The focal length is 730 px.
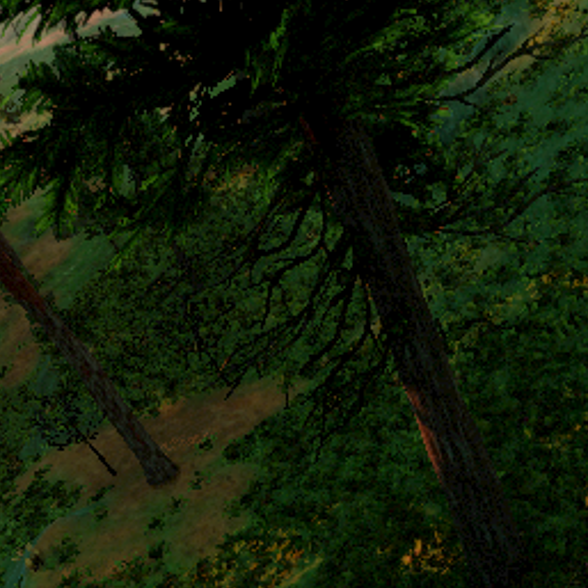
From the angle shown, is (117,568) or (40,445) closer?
(117,568)

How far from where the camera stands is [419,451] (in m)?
15.0

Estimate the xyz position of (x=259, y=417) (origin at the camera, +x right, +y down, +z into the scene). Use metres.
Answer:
(-0.95, 3.74, 21.64)

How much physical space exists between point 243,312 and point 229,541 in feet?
37.6

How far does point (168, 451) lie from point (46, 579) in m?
5.33

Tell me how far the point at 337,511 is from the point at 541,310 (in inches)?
250

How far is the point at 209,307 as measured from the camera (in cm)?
2864

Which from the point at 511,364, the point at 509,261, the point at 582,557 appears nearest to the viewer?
the point at 582,557

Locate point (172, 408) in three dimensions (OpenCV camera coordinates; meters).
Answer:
(-3.97, 4.03, 25.29)

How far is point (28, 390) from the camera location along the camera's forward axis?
32794 millimetres

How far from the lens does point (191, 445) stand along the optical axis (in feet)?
73.4

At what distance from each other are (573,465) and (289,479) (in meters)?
7.39

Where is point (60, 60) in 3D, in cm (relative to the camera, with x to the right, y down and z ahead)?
(-703, -692, 2633)

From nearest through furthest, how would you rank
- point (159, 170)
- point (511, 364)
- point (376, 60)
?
point (159, 170)
point (376, 60)
point (511, 364)

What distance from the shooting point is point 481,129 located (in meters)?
22.5

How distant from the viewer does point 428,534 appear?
13.3m

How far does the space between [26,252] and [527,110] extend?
110 feet

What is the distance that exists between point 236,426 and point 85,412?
818cm

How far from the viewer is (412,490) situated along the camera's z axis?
1440 centimetres

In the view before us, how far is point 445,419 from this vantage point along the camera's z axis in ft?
32.4

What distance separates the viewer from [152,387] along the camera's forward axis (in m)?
26.8

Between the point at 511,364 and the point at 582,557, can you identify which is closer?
the point at 582,557
